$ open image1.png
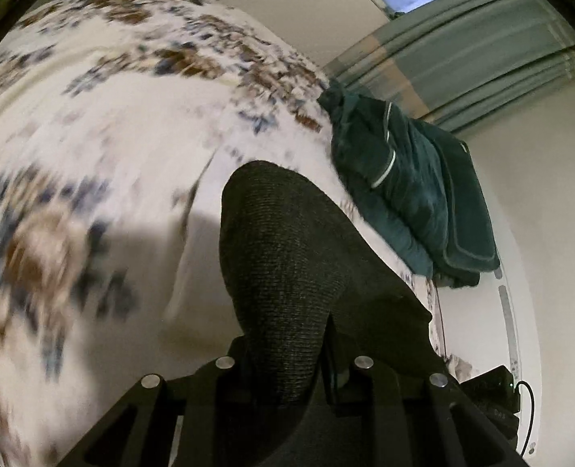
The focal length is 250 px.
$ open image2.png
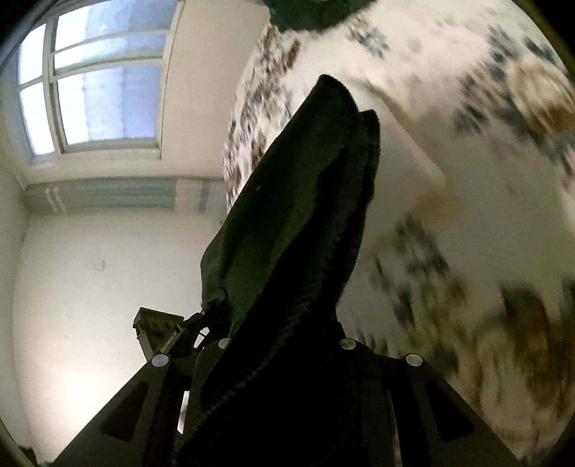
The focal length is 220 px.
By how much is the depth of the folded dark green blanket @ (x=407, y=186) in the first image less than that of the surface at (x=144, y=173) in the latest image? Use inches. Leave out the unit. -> 44.9
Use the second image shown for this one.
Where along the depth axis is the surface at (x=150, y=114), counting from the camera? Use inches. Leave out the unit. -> 54.6
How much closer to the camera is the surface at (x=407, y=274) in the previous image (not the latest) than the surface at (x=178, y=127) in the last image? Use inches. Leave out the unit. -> 28.2
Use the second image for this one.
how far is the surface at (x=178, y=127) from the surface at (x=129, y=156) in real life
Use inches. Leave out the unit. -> 26.3
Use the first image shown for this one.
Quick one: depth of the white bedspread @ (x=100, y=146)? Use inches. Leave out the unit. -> 8.6
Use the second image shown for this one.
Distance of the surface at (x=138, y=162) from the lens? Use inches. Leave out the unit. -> 63.0
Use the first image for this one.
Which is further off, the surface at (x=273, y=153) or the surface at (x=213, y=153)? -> surface at (x=273, y=153)
